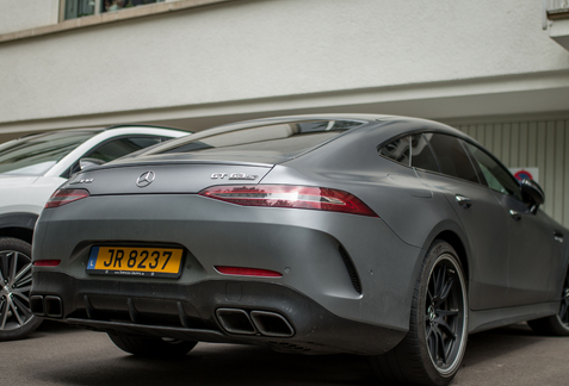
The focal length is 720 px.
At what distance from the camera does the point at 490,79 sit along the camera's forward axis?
778 centimetres

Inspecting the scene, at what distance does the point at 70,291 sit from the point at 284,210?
3.94ft

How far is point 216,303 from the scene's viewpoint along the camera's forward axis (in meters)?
3.17

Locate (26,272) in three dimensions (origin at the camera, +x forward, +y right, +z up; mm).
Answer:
(5534, -1957, -604)

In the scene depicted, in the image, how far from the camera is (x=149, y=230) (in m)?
3.37

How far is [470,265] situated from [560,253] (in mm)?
2058

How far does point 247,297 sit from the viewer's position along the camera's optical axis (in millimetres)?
3140

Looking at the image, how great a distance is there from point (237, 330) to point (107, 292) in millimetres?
694

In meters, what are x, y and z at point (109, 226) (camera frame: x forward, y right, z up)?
(3.49, -0.84, -0.16)

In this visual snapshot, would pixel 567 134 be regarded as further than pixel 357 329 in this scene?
Yes

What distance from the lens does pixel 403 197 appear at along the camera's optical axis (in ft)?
12.0

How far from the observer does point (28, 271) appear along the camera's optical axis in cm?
553

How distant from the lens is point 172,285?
10.8 ft

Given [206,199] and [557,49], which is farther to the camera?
[557,49]

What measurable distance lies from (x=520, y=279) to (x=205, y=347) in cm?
234

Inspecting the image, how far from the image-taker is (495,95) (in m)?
7.90

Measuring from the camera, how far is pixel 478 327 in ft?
14.4

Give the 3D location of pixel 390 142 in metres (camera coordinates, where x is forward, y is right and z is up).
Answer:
(3.98, 0.59, 0.28)

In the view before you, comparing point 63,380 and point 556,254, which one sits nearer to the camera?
point 63,380

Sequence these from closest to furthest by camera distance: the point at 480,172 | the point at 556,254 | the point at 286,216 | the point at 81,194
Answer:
the point at 286,216 < the point at 81,194 < the point at 480,172 < the point at 556,254

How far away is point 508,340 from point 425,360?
2.73m

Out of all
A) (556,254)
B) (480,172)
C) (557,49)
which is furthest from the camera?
(557,49)

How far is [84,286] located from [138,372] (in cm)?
95
